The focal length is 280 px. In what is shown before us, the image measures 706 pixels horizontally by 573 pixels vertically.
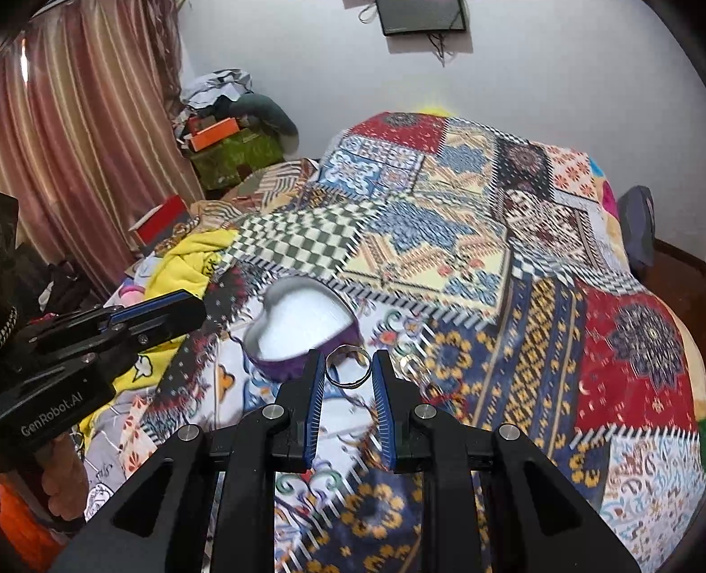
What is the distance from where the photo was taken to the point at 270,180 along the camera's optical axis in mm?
1050

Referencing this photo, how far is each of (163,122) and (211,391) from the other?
6.261ft

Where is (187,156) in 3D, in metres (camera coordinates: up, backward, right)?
(0.840, -1.400, -1.047)

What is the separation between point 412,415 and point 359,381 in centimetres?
15.1

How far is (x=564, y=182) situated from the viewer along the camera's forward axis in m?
0.466

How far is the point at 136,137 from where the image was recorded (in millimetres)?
1160

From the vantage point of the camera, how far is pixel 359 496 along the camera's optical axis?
0.496 ft

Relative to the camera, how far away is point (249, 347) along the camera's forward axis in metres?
0.226

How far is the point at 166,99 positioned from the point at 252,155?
94.3cm

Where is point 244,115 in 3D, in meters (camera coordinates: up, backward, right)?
(0.988, -1.290, -0.617)

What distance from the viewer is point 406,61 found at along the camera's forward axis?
1009mm

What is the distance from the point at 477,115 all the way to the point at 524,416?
4.583 ft

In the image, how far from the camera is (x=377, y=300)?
0.273 meters

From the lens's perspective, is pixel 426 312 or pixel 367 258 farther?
pixel 367 258

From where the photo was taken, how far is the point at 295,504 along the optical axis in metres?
0.138

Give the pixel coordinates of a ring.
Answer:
[348,368]

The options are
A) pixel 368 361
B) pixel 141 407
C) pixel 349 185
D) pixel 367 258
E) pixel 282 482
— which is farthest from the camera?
pixel 349 185

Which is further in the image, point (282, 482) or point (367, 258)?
point (367, 258)
